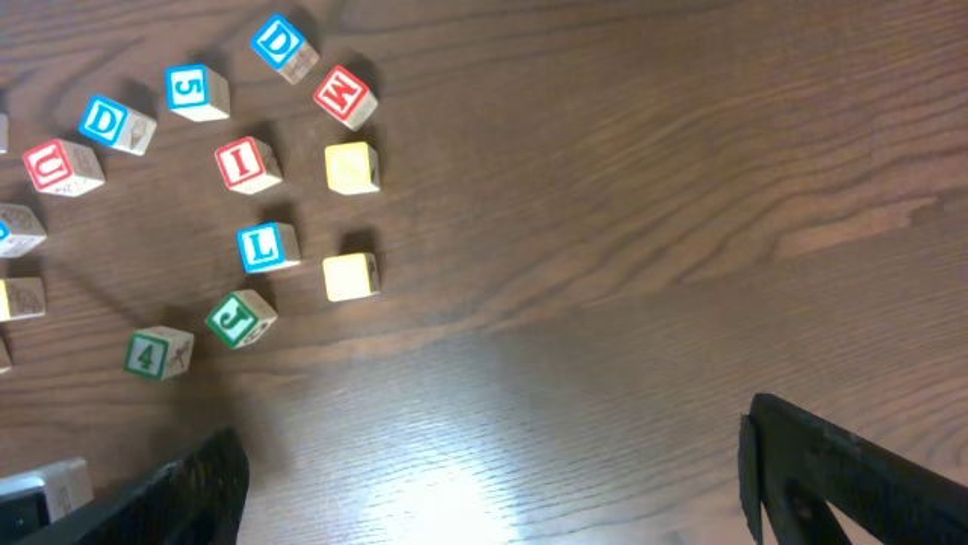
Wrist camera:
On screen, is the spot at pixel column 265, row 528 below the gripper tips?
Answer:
Yes
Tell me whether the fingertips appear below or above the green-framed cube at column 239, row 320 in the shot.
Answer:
Below
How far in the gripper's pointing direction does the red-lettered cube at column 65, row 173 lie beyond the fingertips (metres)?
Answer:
0.277 m
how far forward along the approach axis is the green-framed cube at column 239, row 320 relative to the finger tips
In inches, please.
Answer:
9.1 in
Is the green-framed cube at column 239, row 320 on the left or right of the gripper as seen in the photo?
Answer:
Left
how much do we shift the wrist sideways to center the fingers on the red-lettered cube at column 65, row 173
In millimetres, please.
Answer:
303 mm left
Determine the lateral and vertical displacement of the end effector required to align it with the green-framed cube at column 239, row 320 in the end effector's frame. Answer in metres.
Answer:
0.174 m left, 0.107 m down
